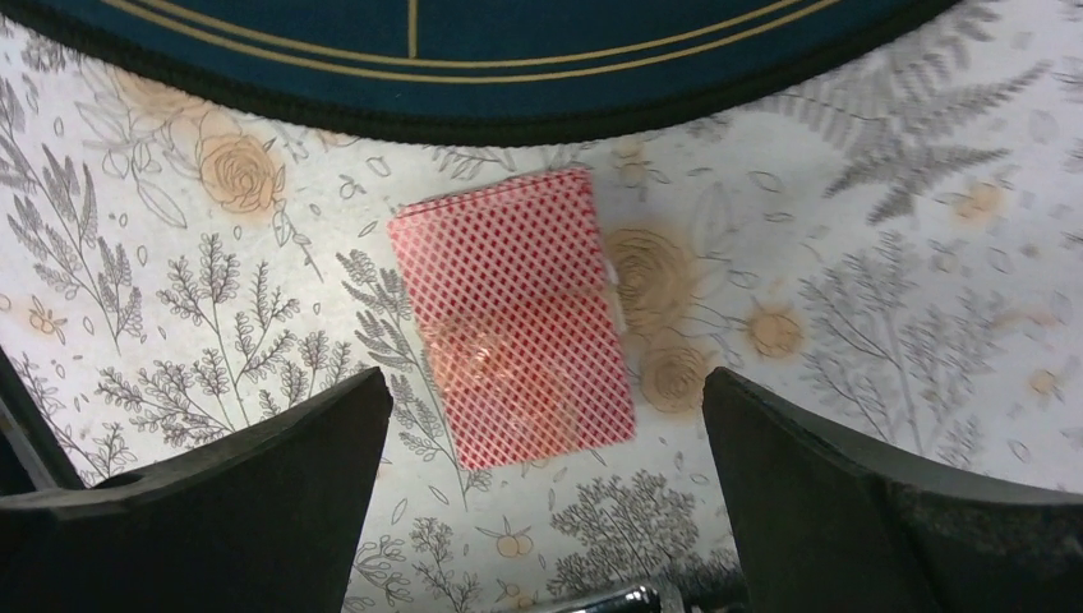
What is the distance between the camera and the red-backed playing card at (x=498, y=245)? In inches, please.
6.9 in
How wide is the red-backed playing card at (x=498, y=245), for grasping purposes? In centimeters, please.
6.3 cm
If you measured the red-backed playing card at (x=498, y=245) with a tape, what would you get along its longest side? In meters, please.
0.094 m
